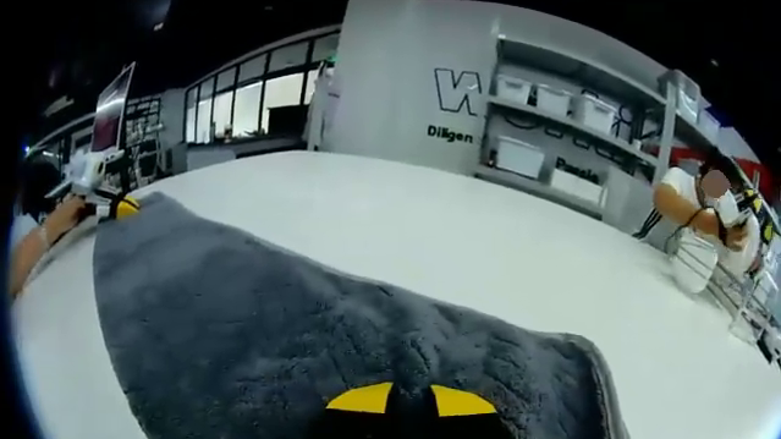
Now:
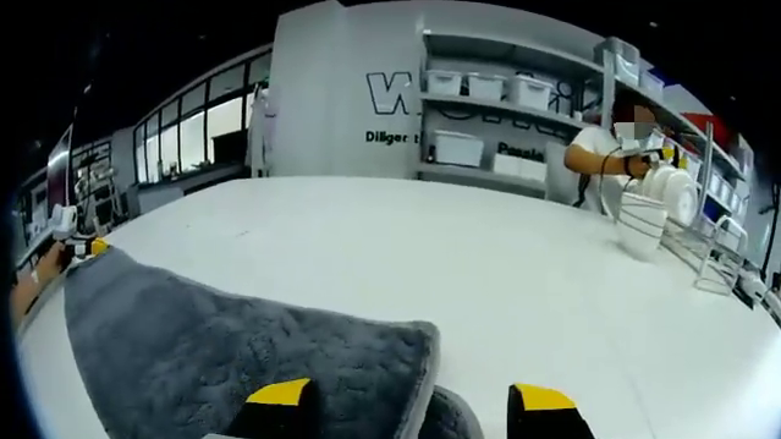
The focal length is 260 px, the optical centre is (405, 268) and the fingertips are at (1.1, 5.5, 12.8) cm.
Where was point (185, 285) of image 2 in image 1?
[274, 252]
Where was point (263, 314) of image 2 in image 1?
[409, 307]
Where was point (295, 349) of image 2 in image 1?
[465, 354]
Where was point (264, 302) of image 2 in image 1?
[399, 290]
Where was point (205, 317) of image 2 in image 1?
[325, 300]
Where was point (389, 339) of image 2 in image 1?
[550, 350]
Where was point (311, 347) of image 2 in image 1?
[481, 354]
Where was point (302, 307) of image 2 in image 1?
[450, 303]
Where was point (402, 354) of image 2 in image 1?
[565, 366]
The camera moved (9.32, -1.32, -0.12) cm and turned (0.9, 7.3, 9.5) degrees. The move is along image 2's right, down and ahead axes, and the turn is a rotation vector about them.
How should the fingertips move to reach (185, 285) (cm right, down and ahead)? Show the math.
Same point in image 1: (274, 252)
Lens distortion: too large to triangulate
Depth ≈ 20.7 cm
Right of the camera ≈ -24.2 cm
Down from the camera ≈ 1.8 cm
Offset = (right, down, depth) - fingertips = (-24.2, 1.8, 20.7) - (1.1, 5.5, 12.8) = (-25.3, -3.7, 7.9) cm
Would the fingertips close on that exact spot? no
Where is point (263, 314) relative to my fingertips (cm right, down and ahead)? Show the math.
Same point in image 1: (409, 307)
Lens distortion: too large to triangulate
Depth ≈ 18.3 cm
Right of the camera ≈ -11.4 cm
Down from the camera ≈ 3.7 cm
Offset = (right, down, depth) - fingertips = (-11.4, 3.7, 18.3) - (1.1, 5.5, 12.8) = (-12.5, -1.8, 5.5) cm
Would the fingertips close on that exact spot? no
